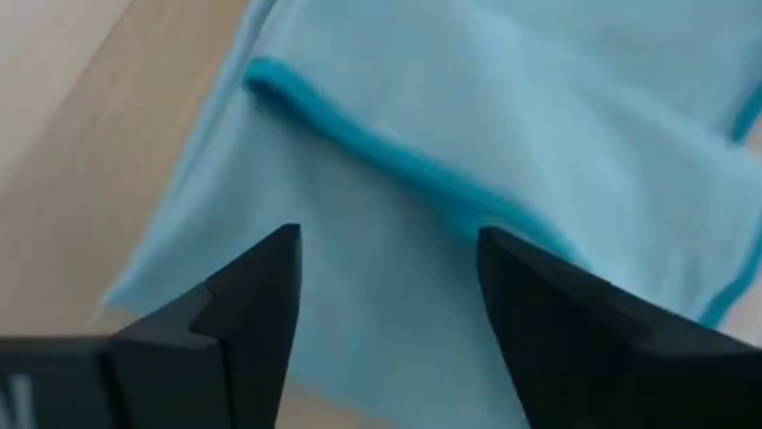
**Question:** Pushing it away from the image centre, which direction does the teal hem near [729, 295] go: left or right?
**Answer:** right

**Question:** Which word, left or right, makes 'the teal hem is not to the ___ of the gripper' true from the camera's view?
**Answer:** left

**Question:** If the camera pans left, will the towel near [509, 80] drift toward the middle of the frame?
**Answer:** no

